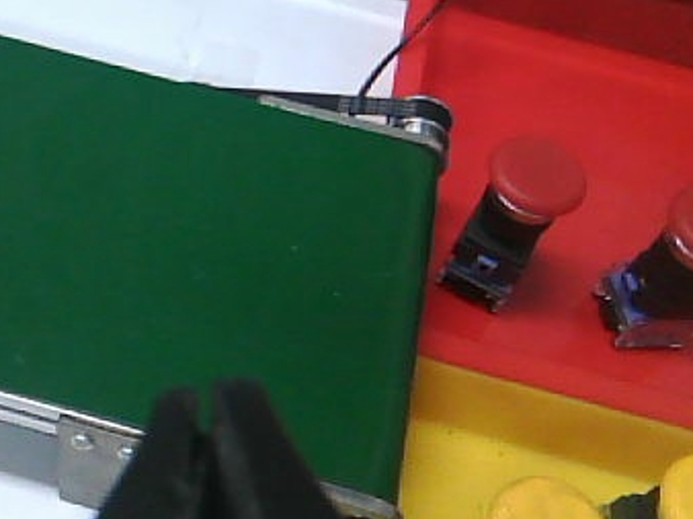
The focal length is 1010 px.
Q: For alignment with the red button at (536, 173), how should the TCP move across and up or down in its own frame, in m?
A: The alignment correction needed for the red button at (536, 173) in gripper coordinates is 0.124 m right and 0.059 m down.
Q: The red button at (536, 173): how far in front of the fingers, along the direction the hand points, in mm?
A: Along where the gripper points, the separation between its tips and the red button at (536, 173) is 269 mm.
